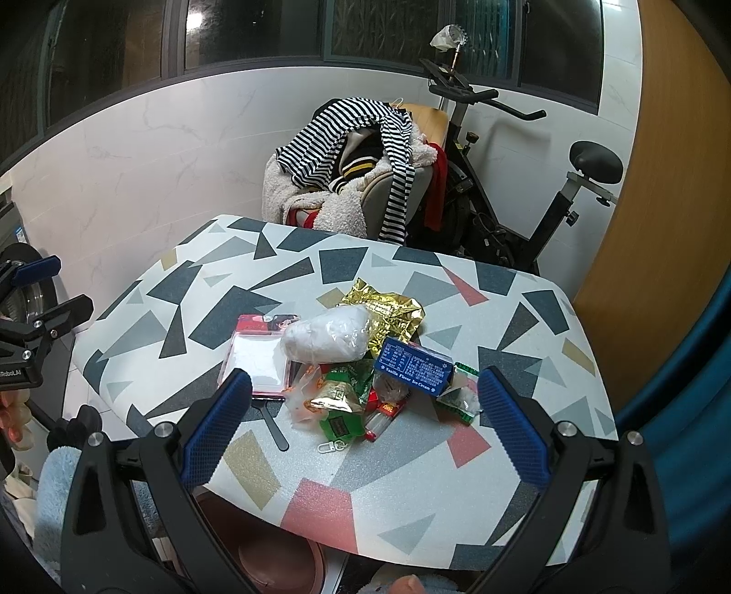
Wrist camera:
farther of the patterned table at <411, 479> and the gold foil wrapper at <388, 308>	gold foil wrapper
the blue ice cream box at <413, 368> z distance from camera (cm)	30.0
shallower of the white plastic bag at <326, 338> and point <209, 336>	white plastic bag at <326, 338>
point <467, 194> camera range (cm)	109.4
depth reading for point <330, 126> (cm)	85.4
